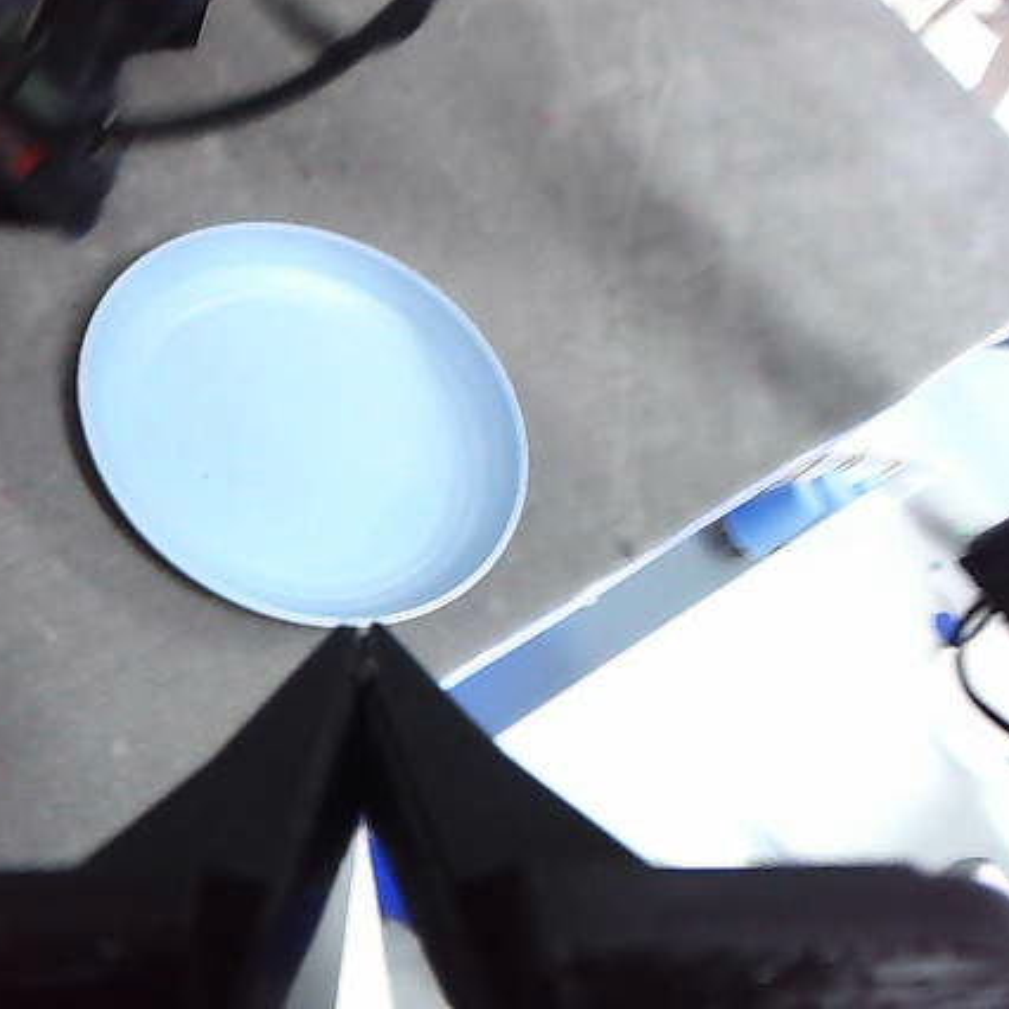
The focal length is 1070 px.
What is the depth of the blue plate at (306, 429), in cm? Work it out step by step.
Real size ≈ 19.5 cm
Edges: (108, 295), (498, 555)
Apparent size = √((498 − 108)² + (555 − 295)²) = 469 px
Distance = focal length × real size ÷ apparent size = 1070 × 19.5 ÷ 469 = 44.5 cm
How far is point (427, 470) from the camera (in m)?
0.477
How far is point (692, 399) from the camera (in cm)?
57.0
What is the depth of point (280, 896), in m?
0.078
